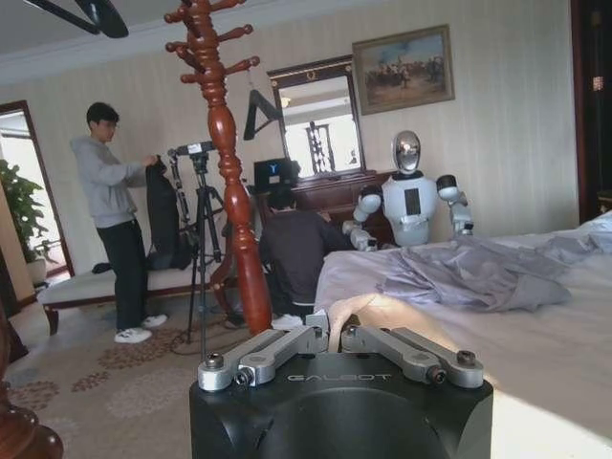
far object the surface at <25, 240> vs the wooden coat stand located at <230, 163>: The surface at <25, 240>.
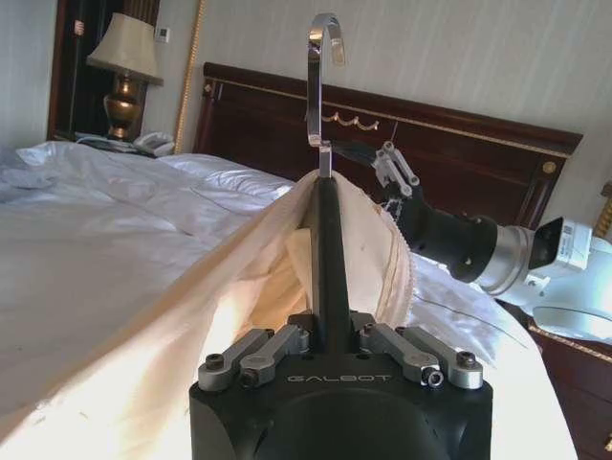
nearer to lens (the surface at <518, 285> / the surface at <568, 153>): The surface at <518, 285>.
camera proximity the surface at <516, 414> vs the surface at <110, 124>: The surface at <516, 414>.
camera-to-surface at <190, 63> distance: 2.36 m.
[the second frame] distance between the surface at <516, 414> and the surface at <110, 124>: 2.61 m.
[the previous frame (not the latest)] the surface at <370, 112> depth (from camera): 3.32 m.
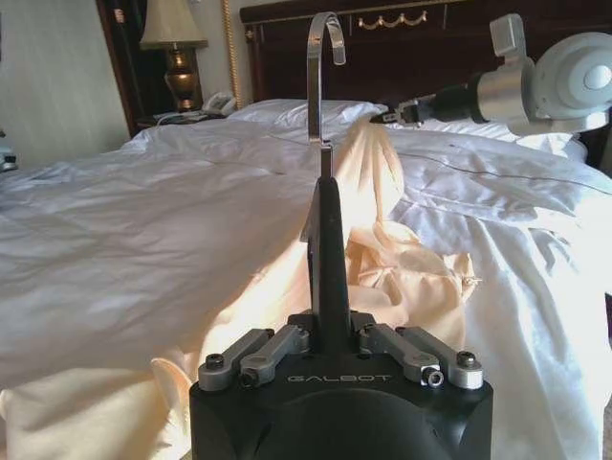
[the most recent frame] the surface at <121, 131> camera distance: 3.59 m.
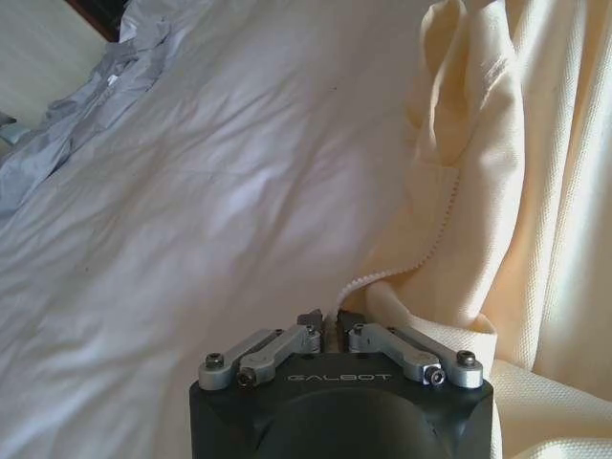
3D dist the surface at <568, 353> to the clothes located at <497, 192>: 0.08 m.
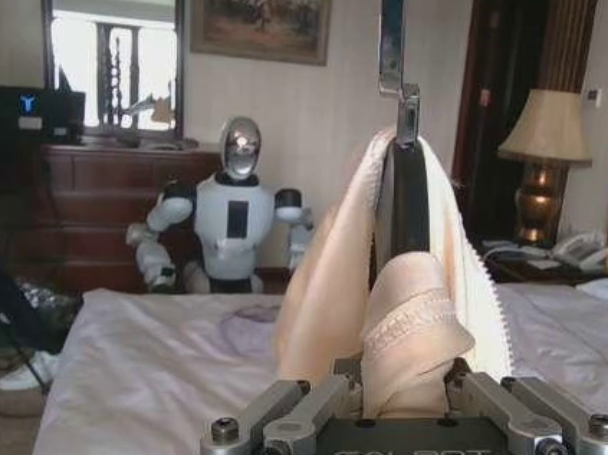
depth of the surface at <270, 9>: 3.37 m.
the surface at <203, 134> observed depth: 3.47 m.
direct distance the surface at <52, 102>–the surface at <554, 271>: 2.44 m.
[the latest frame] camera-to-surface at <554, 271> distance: 2.22 m.
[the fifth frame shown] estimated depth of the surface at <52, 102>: 2.86 m.
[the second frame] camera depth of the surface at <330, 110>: 1.90 m.
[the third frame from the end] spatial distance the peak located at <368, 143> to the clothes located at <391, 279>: 0.21 m.
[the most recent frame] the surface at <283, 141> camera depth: 3.59 m.
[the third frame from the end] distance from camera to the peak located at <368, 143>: 0.59 m.
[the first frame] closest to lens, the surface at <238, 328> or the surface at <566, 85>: The surface at <238, 328>.
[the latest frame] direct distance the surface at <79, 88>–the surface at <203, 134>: 0.69 m.
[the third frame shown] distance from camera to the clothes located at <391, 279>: 0.54 m.
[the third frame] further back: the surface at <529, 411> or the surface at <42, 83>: The surface at <42, 83>.
